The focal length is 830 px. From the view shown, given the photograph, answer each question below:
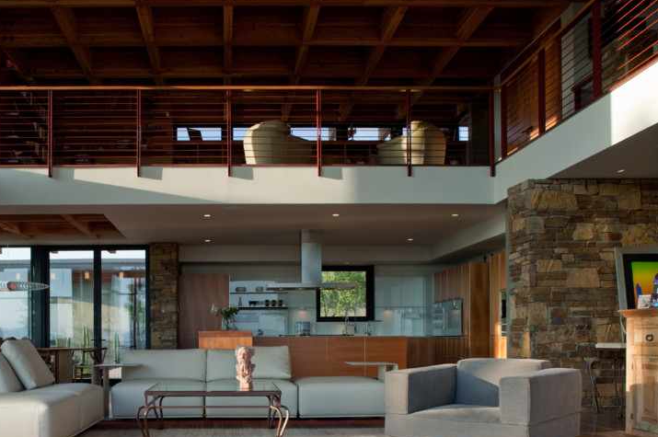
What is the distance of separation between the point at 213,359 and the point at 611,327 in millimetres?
4126

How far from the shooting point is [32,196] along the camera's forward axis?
9.61 metres

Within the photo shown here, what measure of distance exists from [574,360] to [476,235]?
3.62 metres

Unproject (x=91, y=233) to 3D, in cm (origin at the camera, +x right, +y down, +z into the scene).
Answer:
(-389, 24, 1344)

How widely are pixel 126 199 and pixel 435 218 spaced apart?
13.8ft

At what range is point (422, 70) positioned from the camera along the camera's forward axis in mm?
12448

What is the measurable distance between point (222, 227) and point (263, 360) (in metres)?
4.32

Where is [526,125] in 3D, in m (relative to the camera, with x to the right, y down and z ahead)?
(2.69, -1.27, 11.40)

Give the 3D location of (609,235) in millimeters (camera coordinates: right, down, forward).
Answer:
(2949, 173, 8860)

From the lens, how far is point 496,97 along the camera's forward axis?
12720 mm

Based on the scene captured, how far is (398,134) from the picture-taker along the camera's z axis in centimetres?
1491

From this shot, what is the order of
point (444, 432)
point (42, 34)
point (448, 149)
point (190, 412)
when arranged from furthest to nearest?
point (448, 149)
point (42, 34)
point (190, 412)
point (444, 432)

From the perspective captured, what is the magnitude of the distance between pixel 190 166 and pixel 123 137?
3.71 metres

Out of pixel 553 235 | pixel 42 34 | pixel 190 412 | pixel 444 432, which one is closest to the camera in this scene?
pixel 444 432

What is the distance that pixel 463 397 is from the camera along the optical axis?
583cm

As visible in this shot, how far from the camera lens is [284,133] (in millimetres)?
10683

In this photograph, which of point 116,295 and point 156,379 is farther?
point 116,295

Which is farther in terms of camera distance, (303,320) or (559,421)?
(303,320)

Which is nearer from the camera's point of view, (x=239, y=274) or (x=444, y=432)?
(x=444, y=432)

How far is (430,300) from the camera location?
1583cm

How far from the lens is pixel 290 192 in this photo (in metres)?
9.89

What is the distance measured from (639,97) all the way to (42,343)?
10916mm

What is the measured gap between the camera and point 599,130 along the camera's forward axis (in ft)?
23.9
